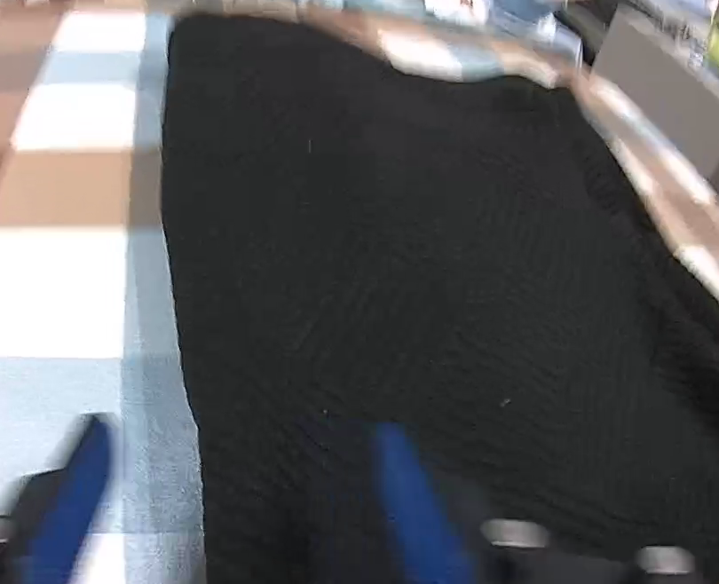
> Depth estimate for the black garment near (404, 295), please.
198mm
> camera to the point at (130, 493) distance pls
161mm
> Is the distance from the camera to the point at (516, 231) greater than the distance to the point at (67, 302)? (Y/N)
Y
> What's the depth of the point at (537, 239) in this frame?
242mm
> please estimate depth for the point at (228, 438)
142mm
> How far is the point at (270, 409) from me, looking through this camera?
152mm
